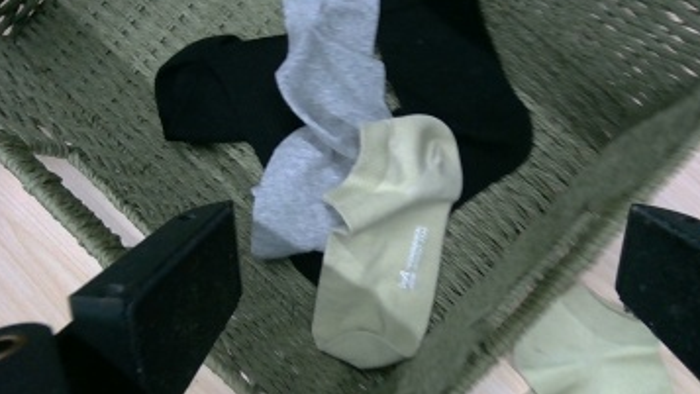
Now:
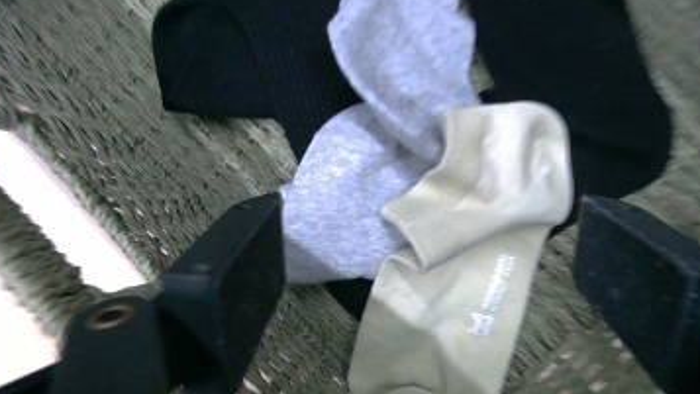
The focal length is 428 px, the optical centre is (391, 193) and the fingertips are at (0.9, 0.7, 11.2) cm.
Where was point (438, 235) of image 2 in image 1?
[363, 211]
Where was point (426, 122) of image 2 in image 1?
[351, 134]
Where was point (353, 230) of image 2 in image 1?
[305, 214]
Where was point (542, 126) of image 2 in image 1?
[432, 130]
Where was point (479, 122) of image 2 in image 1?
[384, 130]
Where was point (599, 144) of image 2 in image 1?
[480, 140]
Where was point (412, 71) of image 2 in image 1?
[340, 99]
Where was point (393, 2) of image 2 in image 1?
[323, 53]
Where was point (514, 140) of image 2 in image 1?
[411, 140]
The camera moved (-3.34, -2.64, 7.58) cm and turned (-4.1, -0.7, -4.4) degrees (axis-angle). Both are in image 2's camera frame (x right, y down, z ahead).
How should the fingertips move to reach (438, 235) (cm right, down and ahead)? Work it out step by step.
Same point in image 1: (363, 211)
Lens distortion: small
Without the rotation = (363, 211) rotated by (4.1, 0.7, 4.4) degrees = (368, 178)
Shift in x = 368 - 438 = -70 px
Pixels from centre = 368 - 391 = -23 px
Depth = (focal length × move right - pixels from centre × move ahead) / shift = (428 × (-3.34) - (-23) × 7.58) / (-70) = (-1429.52 - (-174.34)) / (-70) = -1255.18 / (-70) = 17.9 cm
Right of the camera = (x - centre x) × depth / focal length = (438 - 391) × 17.9 / 428 = 2.0 cm
Down from the camera = (y - centre y) × depth / focal length = (235 - 193) × 17.9 / 428 = 1.8 cm
Offset = (right, down, depth) - fingertips = (2.0, 1.8, 17.9) - (0.9, 0.7, 11.2) = (1.1, 1.1, 6.7) cm
If I closed now, would that point be between the fingertips? no
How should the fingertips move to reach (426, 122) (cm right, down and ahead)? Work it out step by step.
Same point in image 1: (351, 134)
Lens distortion: small
Without the rotation = (351, 134) rotated by (4.1, 0.7, 4.4) degrees = (362, 100)
Shift in x = 362 - 426 = -64 px
Pixels from centre = 362 - 391 = -29 px
Depth = (focal length × move right - pixels from centre × move ahead) / shift = (428 × (-3.34) - (-29) × 7.58) / (-64) = (-1429.52 - (-219.82)) / (-64) = -1209.7 / (-64) = 18.9 cm
Right of the camera = (x - centre x) × depth / focal length = (426 - 391) × 18.9 / 428 = 1.5 cm
Down from the camera = (y - centre y) × depth / focal length = (122 - 193) × 18.9 / 428 = -3.1 cm
Offset = (right, down, depth) - fingertips = (1.5, -3.1, 18.9) - (0.9, 0.7, 11.2) = (0.6, -3.8, 7.7) cm
If I closed now, would that point be between the fingertips? no
